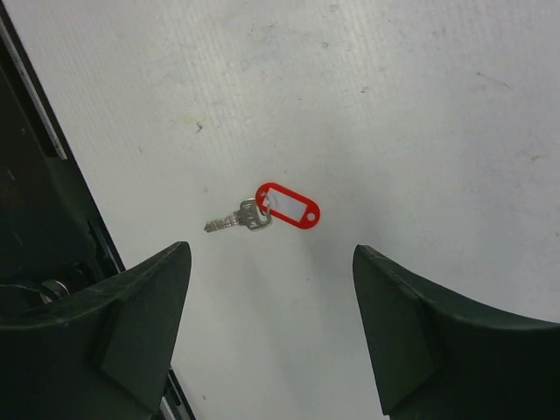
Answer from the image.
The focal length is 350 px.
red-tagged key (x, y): [287, 206]
